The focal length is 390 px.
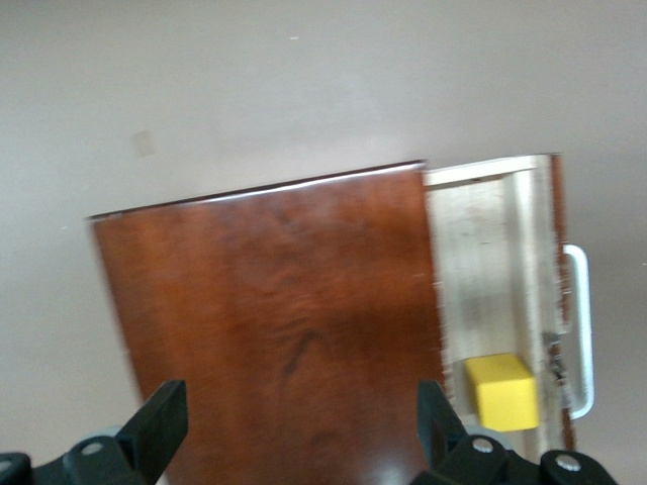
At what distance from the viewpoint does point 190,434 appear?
33.3cm

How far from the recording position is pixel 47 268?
1.807 feet

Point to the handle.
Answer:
(578, 323)

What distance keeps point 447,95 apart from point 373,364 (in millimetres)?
319

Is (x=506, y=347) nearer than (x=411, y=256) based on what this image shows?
No

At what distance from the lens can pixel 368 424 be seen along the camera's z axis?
0.31 metres

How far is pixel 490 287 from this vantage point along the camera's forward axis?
0.37m

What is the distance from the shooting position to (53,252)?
54.4 cm

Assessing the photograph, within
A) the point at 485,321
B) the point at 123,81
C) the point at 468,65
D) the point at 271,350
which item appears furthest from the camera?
the point at 123,81

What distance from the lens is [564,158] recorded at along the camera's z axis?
449 mm

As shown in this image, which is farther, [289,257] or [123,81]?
[123,81]

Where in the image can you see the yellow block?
(500,390)

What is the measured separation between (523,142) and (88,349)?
2.128ft

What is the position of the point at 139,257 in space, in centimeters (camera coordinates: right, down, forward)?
(-14.6, 0.8, 30.3)

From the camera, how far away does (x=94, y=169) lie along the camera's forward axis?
1.679ft

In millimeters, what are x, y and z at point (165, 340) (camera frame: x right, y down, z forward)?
(-131, 75, 316)

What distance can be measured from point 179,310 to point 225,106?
0.914 feet

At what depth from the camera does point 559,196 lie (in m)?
0.30

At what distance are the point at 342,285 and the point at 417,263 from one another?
0.186ft
